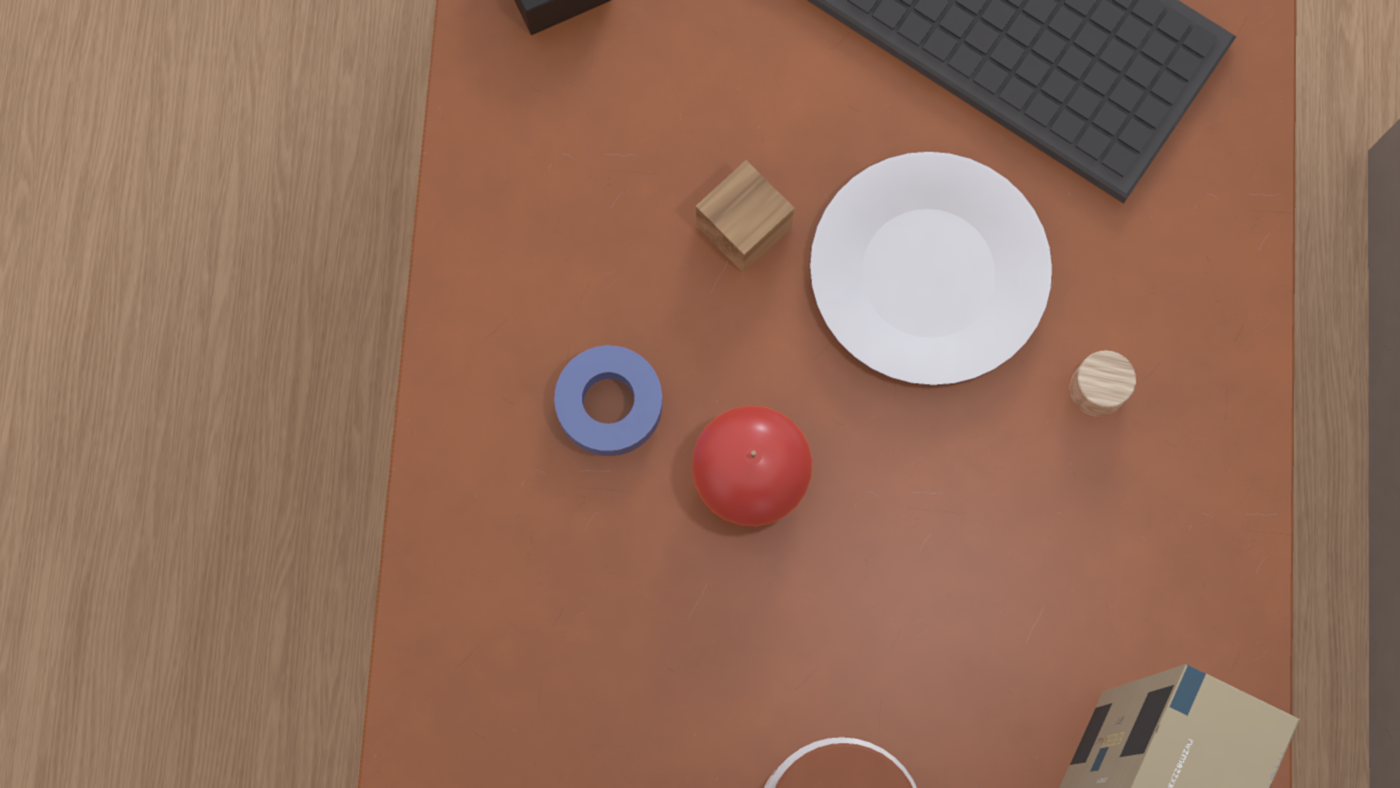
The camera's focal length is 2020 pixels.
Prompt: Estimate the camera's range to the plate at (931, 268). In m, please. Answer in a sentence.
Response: The plate at (931, 268) sits about 1.25 m away.

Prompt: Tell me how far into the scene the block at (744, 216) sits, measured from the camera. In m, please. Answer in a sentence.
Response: That's 1.22 m.

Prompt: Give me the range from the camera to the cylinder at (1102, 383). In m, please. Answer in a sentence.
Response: That's 1.21 m.

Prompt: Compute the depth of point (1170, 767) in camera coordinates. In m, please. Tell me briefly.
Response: Looks like 0.98 m.

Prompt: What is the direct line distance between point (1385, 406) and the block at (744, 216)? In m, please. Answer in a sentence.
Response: The distance is about 0.89 m.

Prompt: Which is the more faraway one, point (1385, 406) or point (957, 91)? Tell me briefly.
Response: point (1385, 406)

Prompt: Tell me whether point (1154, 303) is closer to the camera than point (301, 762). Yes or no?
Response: yes

